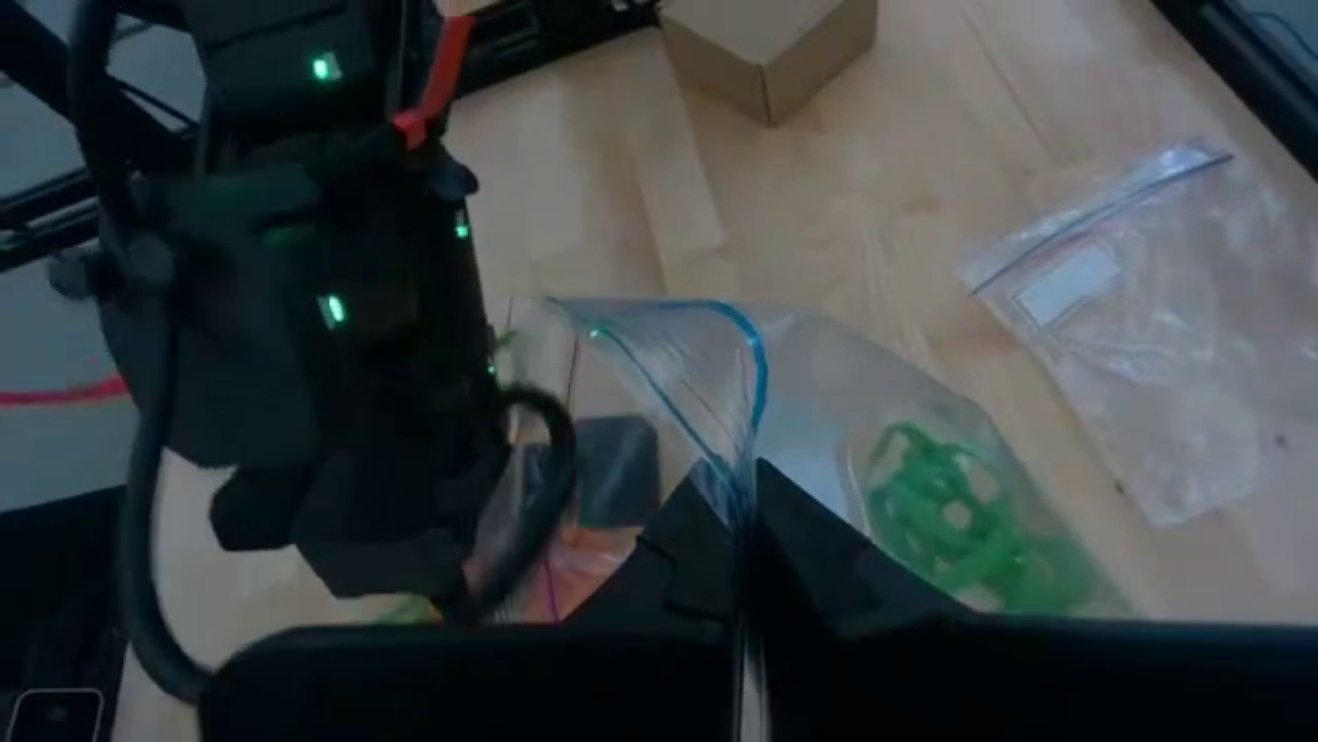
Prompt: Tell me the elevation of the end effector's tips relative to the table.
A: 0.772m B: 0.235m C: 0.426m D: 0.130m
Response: B: 0.235m

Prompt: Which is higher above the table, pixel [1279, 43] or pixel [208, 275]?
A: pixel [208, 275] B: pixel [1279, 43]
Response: A: pixel [208, 275]

